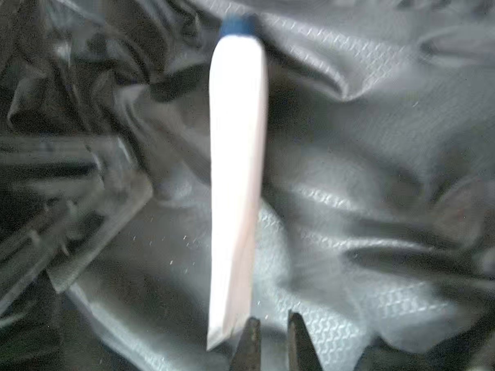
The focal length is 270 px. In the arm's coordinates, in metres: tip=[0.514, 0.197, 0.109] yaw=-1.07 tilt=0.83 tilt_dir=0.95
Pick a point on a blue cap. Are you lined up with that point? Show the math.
Blue cap: at (240, 25)
Going straight down, the gripper lands at: (318, 298)
Error right in the picture ~ -0.033 m
Error up in the picture ~ 0.158 m
Picture right, in the arm's axes = (cos(yaw), sin(yaw)) = (cos(-1.07), sin(-1.07)) = (0.480, -0.877)
Picture up, in the arm's axes = (-sin(yaw), cos(yaw)) = (0.877, 0.480)
Move = error right * picture right + error up * picture up = -0.033 * (0.480, -0.877) + 0.158 * (0.877, 0.480) = (0.123, 0.105) m
Goal = tip + move = (0.514, 0.197) + (0.123, 0.105) = (0.637, 0.302) m
Length of the move = sqrt(0.123**2 + 0.105**2) = 0.162 m
Lined up (within 0.02 m)? 0.162 >= 0.02, so no
